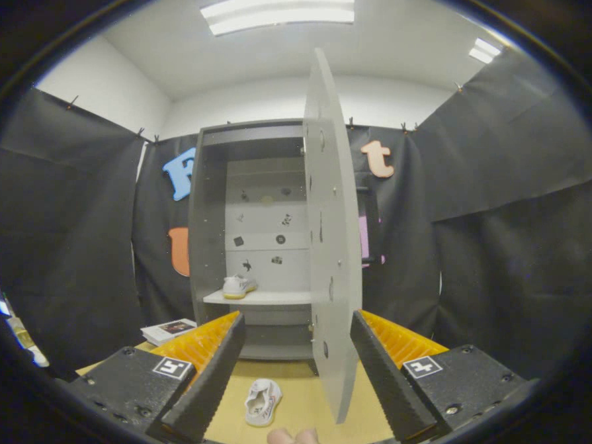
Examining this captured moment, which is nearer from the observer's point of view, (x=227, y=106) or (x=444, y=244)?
(x=444, y=244)

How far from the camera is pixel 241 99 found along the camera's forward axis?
170.1 centimetres

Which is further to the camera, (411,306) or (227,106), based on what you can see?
(227,106)

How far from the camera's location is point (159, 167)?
1154 mm

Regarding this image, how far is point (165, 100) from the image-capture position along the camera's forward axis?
5.431ft

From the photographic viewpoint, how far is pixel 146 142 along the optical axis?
3.856 ft

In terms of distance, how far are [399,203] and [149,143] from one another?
168.1 cm

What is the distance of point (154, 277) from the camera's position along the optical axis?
101.0 centimetres

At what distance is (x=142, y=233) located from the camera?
1.055 meters

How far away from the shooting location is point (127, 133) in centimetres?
97.6

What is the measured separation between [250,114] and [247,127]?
4.041 ft

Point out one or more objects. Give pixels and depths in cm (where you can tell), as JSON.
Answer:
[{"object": "table", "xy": [301, 386], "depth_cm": 47.7}, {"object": "open cabinet", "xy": [261, 241], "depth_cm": 87.0}, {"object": "cabinet door", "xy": [331, 254]}, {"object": "shelf", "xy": [274, 298], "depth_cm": 63.8}, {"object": "white shoe", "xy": [263, 401]}]

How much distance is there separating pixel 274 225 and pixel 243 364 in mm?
648

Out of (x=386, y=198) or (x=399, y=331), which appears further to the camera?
(x=386, y=198)

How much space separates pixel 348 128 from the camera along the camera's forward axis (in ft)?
4.115

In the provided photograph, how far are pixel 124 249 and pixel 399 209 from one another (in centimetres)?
158.6

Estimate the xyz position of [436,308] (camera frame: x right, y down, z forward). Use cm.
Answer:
(84.3, 56.7, 99.1)

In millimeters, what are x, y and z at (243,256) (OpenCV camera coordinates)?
(-214, 159, 857)
